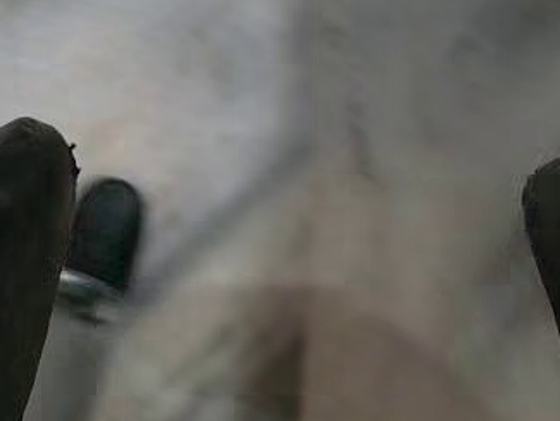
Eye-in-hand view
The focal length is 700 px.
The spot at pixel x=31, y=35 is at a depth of fifty-nine centimetres.
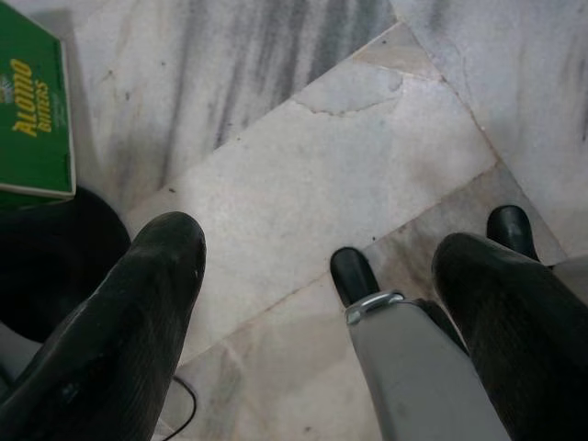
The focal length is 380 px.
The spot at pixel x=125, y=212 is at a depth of sixty-seven centimetres.
